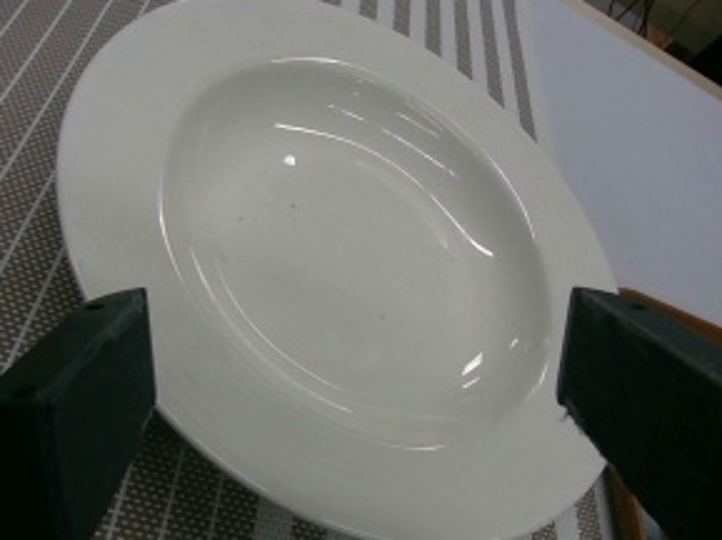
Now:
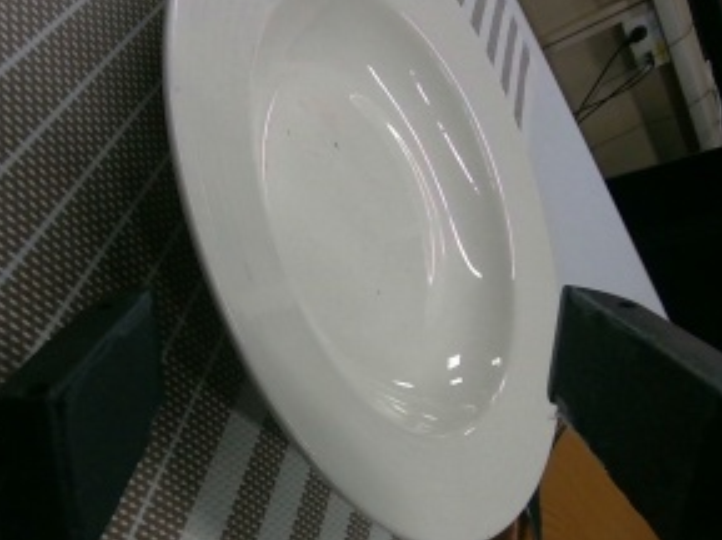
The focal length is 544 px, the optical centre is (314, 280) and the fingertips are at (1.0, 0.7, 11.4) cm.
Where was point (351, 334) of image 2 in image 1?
[360, 369]
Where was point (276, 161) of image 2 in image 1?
[233, 248]
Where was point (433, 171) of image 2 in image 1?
[408, 173]
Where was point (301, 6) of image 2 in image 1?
[206, 114]
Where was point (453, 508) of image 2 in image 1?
[488, 508]
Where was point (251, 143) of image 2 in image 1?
[175, 270]
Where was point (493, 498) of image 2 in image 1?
[546, 481]
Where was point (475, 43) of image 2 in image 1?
[407, 44]
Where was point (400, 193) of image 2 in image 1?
[379, 212]
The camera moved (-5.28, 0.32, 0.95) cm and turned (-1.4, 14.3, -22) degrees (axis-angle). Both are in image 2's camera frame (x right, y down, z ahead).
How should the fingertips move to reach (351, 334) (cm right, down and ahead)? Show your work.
Match in image 1: (360, 369)
Lens distortion: small
Without the rotation = (360, 369) rotated by (1.4, -14.3, 22) degrees = (192, 342)
Parallax in x = 192 - 351 = -159 px
Pixels from centre = 192 - 314 = -122 px
Depth = (focal length * move right - pixels from centre * move ahead) / parallax = (544 * (-5.28) - (-122) * 0.95) / (-159) = (-2872.32 - (-115.9)) / (-159) = -2756.42 / (-159) = 17.3 cm
Right of the camera = (x - centre x) * depth / focal length = (351 - 314) * 17.3 / 544 = 1.2 cm
Down from the camera = (y - centre y) * depth / focal length = (334 - 280) * 17.3 / 544 = 1.7 cm
Offset = (right, down, depth) - fingertips = (1.2, 1.7, 17.3) - (1.0, 0.7, 11.4) = (0.2, 1.0, 5.9) cm
Between the fingers? no
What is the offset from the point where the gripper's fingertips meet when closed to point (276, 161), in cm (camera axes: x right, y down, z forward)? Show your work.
Match in image 1: (233, 248)
Lens distortion: small
Without the rotation = (233, 248) rotated by (1.4, -14.3, 22) degrees = (111, 175)
Parallax in x = 111 - 276 = -165 px
Pixels from centre = 111 - 314 = -203 px
Depth = (focal length * move right - pixels from centre * move ahead) / parallax = (544 * (-5.28) - (-203) * 0.95) / (-165) = (-2872.32 - (-192.85)) / (-165) = -2679.47 / (-165) = 16.2 cm
Right of the camera = (x - centre x) * depth / focal length = (276 - 314) * 16.2 / 544 = -1.1 cm
Down from the camera = (y - centre y) * depth / focal length = (161 - 280) * 16.2 / 544 = -3.5 cm
Offset = (right, down, depth) - fingertips = (-1.1, -3.5, 16.2) - (1.0, 0.7, 11.4) = (-2.1, -4.2, 4.8) cm
Between the fingers? no
